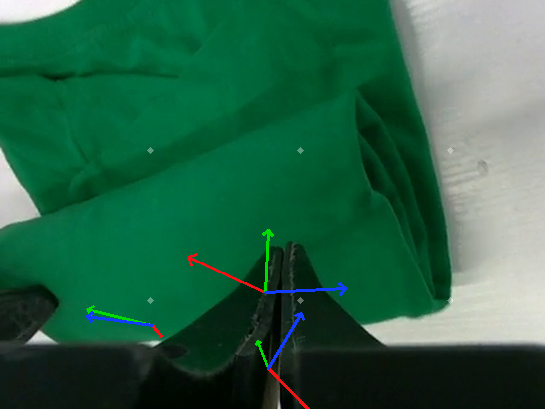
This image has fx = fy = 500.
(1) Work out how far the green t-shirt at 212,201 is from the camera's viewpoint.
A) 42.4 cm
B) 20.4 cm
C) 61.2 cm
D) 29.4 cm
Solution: B)
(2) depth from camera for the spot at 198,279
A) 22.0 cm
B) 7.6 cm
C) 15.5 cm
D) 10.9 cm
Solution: A)
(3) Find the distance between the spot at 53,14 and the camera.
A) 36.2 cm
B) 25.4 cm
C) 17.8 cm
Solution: B)
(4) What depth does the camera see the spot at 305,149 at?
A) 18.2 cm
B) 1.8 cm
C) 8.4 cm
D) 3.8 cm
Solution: A)
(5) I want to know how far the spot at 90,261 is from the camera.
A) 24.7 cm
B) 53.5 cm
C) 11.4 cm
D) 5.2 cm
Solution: A)
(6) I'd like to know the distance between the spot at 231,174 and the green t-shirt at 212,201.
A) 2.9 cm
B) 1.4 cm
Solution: B)
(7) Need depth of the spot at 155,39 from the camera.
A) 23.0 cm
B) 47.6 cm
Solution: A)
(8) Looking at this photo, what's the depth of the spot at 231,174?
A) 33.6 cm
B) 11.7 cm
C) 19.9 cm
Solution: C)
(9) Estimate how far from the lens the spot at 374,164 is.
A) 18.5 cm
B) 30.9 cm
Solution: A)
